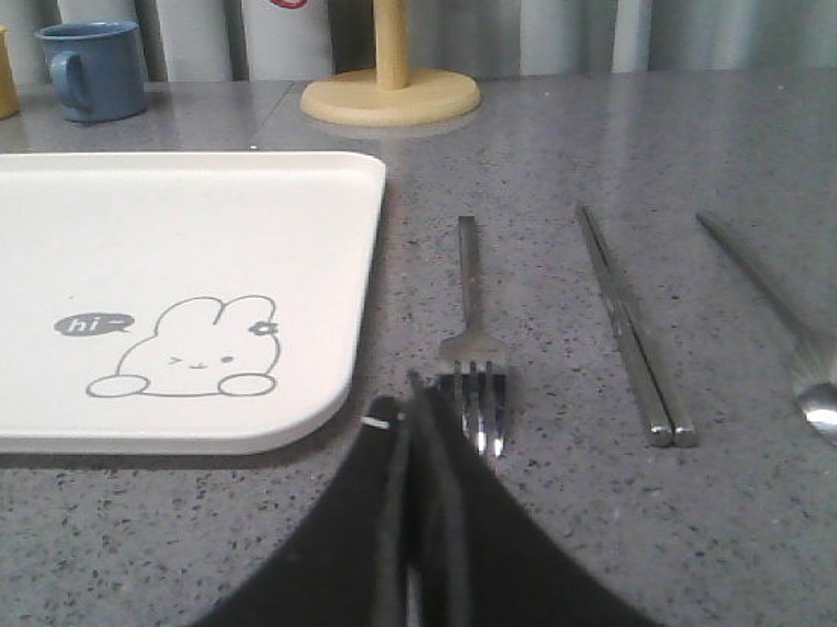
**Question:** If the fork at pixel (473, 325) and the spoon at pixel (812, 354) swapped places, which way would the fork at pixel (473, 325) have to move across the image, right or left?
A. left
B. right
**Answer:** B

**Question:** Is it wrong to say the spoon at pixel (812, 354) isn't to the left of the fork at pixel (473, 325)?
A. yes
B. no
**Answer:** B

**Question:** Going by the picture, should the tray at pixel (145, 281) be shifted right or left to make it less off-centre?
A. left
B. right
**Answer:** B

